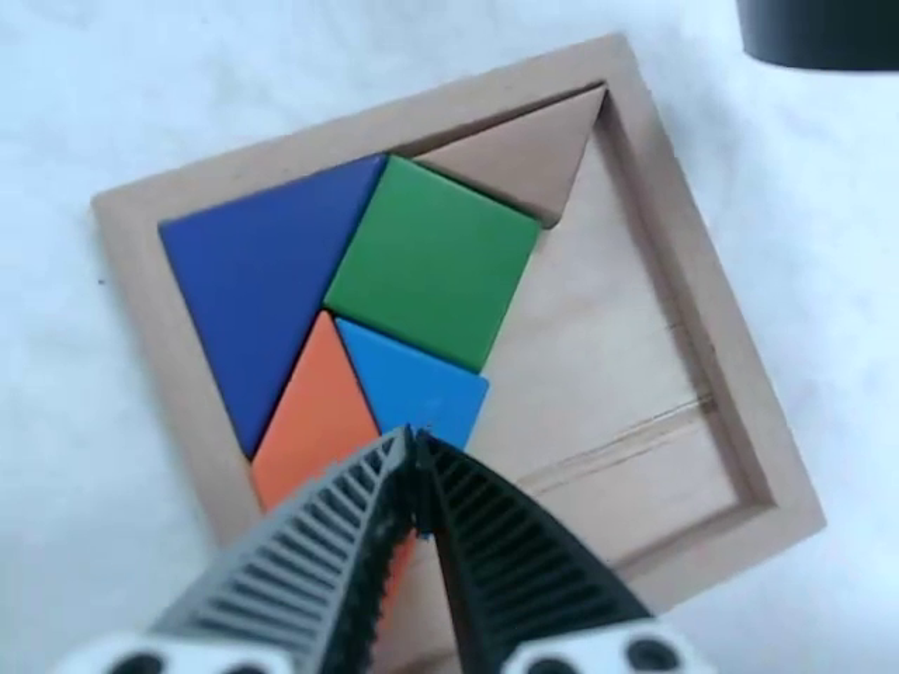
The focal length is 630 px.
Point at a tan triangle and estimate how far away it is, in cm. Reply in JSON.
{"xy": [521, 148], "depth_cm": 14.4}
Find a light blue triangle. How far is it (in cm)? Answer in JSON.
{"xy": [413, 382], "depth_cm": 13.5}
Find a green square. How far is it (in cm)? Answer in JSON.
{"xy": [436, 260], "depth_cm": 13.8}
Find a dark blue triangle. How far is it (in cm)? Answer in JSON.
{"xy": [261, 288], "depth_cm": 13.2}
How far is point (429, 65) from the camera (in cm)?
15.4
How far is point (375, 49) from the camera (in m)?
0.153
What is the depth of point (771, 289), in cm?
15.6
